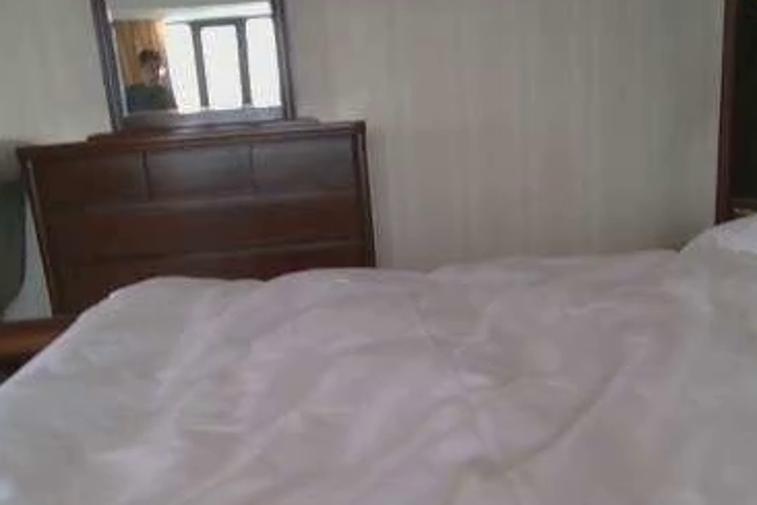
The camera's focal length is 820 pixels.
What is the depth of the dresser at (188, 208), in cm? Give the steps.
Physical size ≈ 114.0 cm
Opposite edges: (38, 232), (367, 181)
Size in the image = √((367 − 38)² + (232 − 181)²) = 333 px
Depth = focal length × physical size / size in the image = 820 × 114.0 / 333 = 280.7 cm
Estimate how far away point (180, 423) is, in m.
0.765
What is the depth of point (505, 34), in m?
3.288
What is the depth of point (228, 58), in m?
3.127
